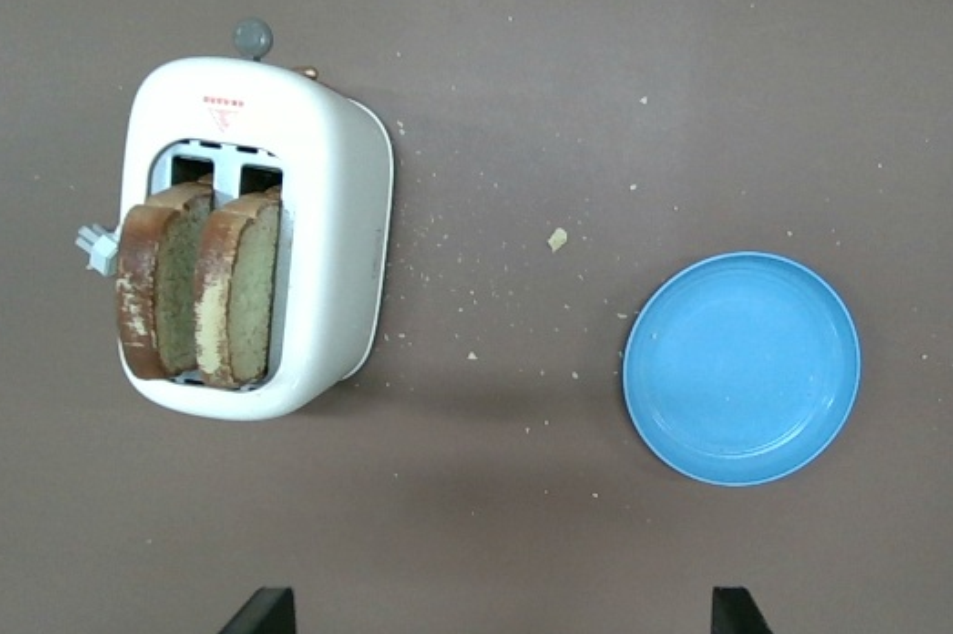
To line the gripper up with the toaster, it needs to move 162 mm to the left.
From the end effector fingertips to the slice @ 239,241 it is 278 mm.
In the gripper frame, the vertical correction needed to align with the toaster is 163 mm up.
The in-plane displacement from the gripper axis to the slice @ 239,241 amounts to 153 mm to the left and 93 mm up.
